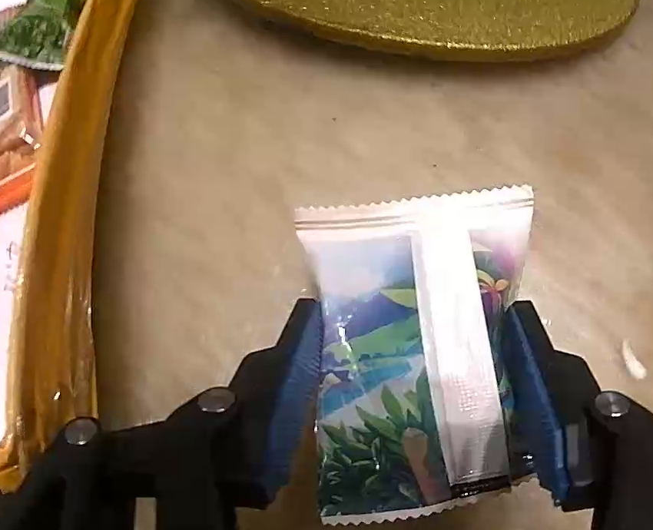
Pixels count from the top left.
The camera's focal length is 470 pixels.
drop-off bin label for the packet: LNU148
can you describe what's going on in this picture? a black gripper with blue pads is holding a small sealed packet printed with green leaves and a blue landscape, over a beige surface. on the left there's the yellow-orange edge of a container with more packets in it. part of a round, glittery gold object shows at the top.
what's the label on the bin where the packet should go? the packet should go in the bin labelled LNU148.
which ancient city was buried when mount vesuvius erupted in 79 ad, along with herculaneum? pompeii
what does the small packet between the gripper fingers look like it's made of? shiny plastic film
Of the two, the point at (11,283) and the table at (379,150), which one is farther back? The table at (379,150).
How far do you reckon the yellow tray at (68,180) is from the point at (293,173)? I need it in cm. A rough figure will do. 9 cm.
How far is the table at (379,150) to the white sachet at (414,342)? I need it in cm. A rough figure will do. 11 cm.
